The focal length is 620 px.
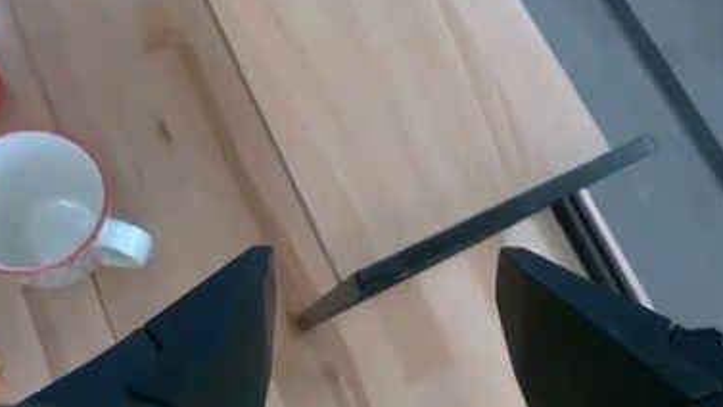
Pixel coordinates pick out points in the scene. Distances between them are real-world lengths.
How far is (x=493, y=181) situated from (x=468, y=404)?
7.89 inches

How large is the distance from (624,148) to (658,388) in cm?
32.0

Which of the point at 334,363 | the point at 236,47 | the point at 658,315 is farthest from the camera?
the point at 334,363

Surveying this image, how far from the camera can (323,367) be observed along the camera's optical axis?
1.500ft

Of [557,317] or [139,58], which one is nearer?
[557,317]

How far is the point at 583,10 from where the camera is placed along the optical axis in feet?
5.75

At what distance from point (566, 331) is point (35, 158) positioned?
0.36 meters

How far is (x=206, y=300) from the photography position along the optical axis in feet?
0.27

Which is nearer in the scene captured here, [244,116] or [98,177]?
[98,177]

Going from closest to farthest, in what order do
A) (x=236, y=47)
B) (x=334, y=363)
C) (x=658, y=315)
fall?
(x=658, y=315) → (x=236, y=47) → (x=334, y=363)

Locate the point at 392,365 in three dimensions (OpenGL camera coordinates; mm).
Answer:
(23, -120, -470)

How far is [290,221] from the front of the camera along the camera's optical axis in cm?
48.0

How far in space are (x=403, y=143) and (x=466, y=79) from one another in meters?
0.06

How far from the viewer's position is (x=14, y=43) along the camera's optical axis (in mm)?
457

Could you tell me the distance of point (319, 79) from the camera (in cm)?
35.7

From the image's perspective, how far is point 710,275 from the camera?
63.41 inches

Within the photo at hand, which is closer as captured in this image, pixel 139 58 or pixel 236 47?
pixel 236 47

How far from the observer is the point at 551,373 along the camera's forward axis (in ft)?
0.29

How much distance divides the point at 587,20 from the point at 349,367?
1.57 m

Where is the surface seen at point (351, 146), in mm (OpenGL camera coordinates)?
(-5, 32, -350)

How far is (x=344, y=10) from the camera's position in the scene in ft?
1.22

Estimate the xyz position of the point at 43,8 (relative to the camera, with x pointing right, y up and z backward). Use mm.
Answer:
(-248, 152, -471)

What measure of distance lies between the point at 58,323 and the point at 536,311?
0.40 m
